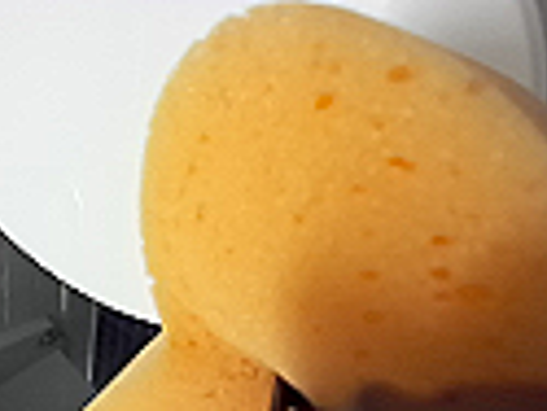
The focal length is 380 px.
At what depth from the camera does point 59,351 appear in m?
1.014

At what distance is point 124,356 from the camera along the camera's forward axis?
1.135m

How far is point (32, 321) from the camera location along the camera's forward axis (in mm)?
945

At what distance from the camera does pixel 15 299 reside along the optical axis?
87.4 centimetres

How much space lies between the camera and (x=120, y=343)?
113.1 cm

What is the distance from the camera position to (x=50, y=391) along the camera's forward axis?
0.919 meters

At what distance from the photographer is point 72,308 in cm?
105.3
